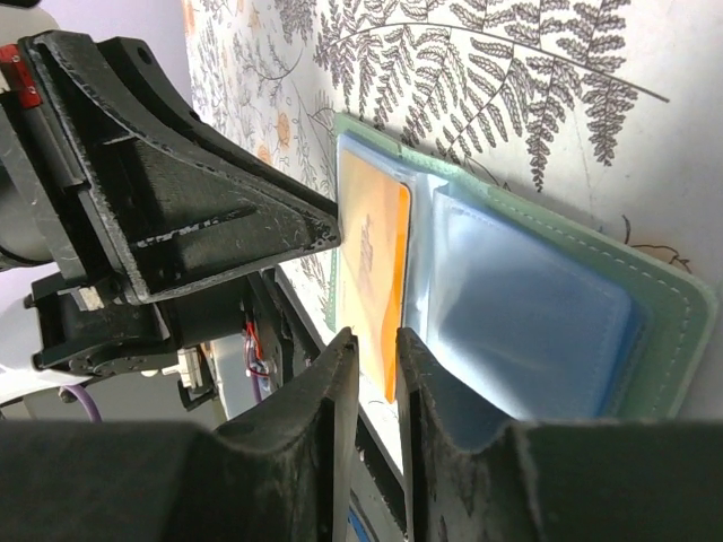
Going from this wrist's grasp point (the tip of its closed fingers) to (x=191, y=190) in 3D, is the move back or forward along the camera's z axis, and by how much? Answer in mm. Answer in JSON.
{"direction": "forward", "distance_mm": 45}

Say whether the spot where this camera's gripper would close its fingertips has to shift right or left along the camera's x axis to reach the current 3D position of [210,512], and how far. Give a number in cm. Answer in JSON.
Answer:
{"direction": "left", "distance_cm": 1.7}

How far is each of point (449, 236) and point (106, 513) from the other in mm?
118

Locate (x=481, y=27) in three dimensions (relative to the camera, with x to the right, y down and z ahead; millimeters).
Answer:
(30, -60, 120)

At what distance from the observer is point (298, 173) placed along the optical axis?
0.869ft

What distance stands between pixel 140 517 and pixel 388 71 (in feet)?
0.518

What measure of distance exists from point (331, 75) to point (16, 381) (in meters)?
0.312

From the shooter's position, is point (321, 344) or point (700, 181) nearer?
point (700, 181)

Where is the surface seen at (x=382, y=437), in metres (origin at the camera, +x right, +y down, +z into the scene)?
(0.010, 0.080, 0.234)

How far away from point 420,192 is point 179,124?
114 mm

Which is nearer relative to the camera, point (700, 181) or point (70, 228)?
point (700, 181)

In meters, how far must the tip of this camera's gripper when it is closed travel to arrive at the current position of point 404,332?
0.014

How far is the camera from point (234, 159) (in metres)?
0.201

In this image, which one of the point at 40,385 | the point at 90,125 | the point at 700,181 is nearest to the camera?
the point at 700,181

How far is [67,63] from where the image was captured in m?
0.167

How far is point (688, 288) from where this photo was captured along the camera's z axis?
0.278 feet

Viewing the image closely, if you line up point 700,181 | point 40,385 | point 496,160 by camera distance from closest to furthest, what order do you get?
1. point 700,181
2. point 496,160
3. point 40,385

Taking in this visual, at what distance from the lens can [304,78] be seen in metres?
0.230

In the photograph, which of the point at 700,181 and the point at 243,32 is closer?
the point at 700,181

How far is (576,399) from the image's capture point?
10.7 cm

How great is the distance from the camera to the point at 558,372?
111 millimetres

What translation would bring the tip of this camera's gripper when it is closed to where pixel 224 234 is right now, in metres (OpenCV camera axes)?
(-0.060, -0.035, 0.051)

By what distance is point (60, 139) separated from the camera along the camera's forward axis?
0.574 ft

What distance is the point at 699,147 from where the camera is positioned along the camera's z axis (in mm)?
80

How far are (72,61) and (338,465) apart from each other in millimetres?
161

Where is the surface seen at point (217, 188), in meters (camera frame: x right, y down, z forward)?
(-0.056, -0.032, 0.194)

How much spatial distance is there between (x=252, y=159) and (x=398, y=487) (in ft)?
0.546
